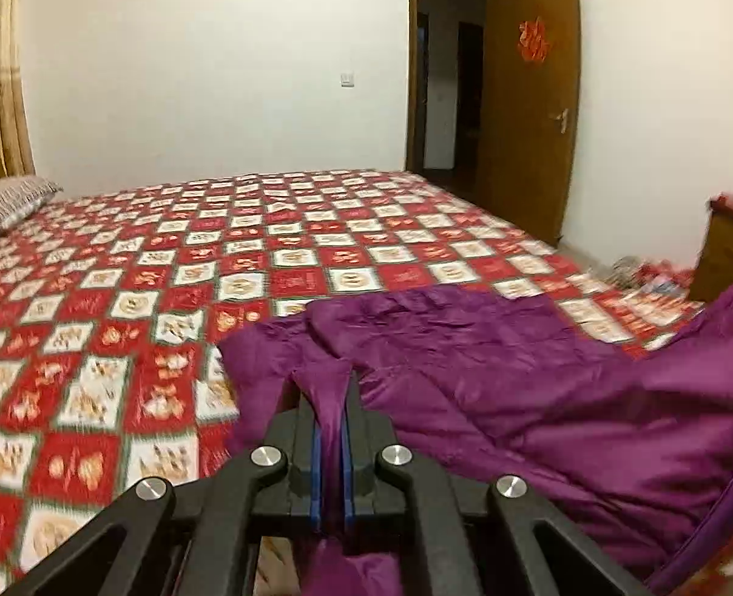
If I'm looking through this camera, how far away is point (127, 308)?
A. 0.27m
B. 0.94m
C. 0.15m
D. 0.51m
Answer:
D.
how far is it point (295, 91) to point (57, 22)
A. 0.37m
B. 1.42m
C. 0.72m
D. 2.79m
Answer:
B.
Distance of point (373, 206) from the lens?
A. 0.49m
B. 1.00m
C. 0.23m
Answer:
B.
In terms of distance to the camera, which is greater: point (57, 22) or point (3, 268)?
A. point (57, 22)
B. point (3, 268)
Answer:
A.
Estimate the real-world distance between point (373, 206) and point (3, 268).
A. 0.30m
B. 0.54m
C. 0.99m
Answer:
C.
whats closer to the camera point (468, 159) or point (295, 91)
A. point (468, 159)
B. point (295, 91)
Answer:
B.
Report the depth value at point (88, 269).
A. 0.17m
B. 0.32m
C. 0.09m
D. 0.60m
Answer:
D.
